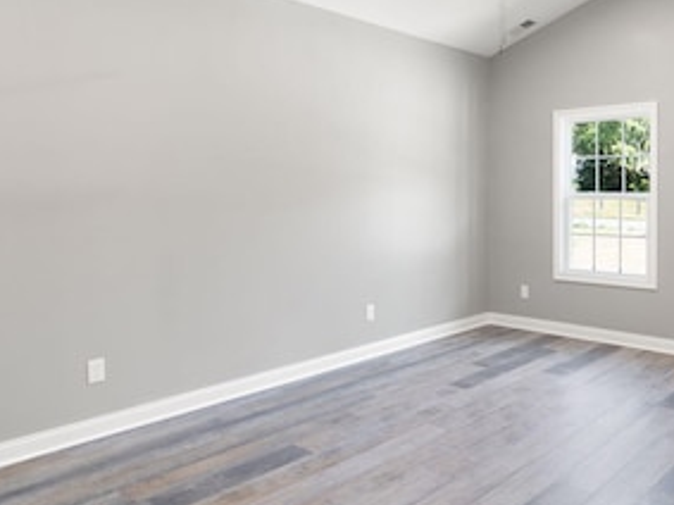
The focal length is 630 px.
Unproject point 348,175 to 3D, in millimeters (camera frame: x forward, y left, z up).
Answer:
(5130, -133, 632)

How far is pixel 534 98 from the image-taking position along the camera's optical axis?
5.78m

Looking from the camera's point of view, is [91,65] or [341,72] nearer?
[91,65]

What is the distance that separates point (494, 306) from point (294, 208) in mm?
2631

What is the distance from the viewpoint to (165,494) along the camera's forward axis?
327cm

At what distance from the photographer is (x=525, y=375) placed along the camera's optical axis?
4625mm

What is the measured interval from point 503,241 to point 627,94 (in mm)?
1911

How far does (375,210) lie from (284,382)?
1.53 metres

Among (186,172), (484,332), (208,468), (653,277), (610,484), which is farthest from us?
(484,332)

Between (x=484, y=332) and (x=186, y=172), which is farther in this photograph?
(x=484, y=332)

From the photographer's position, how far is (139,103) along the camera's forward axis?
4.01 metres

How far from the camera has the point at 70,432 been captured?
394 centimetres

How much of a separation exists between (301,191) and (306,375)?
1.36m

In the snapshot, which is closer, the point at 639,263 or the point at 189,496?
the point at 189,496

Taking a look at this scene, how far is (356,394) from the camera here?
4.47m

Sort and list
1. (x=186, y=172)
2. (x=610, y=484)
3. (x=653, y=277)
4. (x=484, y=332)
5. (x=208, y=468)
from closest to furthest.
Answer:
(x=610, y=484) → (x=208, y=468) → (x=186, y=172) → (x=653, y=277) → (x=484, y=332)

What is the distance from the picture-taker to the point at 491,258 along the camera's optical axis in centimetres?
634

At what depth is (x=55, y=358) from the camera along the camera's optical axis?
12.7 feet

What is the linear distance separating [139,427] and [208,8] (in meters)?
2.60

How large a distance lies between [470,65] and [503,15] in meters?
0.78

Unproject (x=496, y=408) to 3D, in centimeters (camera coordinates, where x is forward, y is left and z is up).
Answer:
(399, -103, -98)

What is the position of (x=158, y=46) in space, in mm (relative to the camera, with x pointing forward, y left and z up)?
(4053, 1033, 1265)

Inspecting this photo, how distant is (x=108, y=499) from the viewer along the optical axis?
327cm
